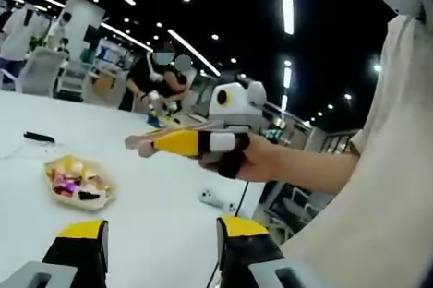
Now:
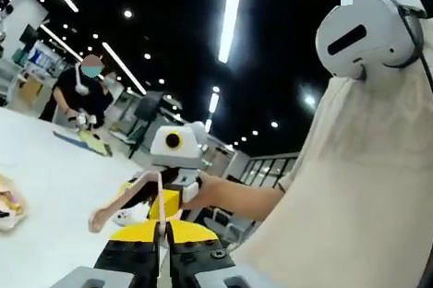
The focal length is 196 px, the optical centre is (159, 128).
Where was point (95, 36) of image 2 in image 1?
[159, 24]
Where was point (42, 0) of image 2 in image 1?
[95, 0]
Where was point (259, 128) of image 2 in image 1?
[334, 102]
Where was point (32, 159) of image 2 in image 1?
[117, 146]
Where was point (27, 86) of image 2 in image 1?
[99, 81]
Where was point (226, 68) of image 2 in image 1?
[294, 40]
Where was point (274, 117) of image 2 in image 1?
[348, 90]
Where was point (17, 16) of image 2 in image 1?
[76, 19]
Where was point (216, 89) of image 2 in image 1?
[288, 62]
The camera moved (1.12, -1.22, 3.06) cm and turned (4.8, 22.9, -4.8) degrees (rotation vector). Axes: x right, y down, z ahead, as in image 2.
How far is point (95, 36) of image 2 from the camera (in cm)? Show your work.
In image 1: (159, 24)
Lens distortion: too large to triangulate
Depth by eye ~ 487.0 cm
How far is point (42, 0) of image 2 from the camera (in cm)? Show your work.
In image 1: (95, 0)
Lens distortion: too large to triangulate
Depth by eye ~ 388.1 cm
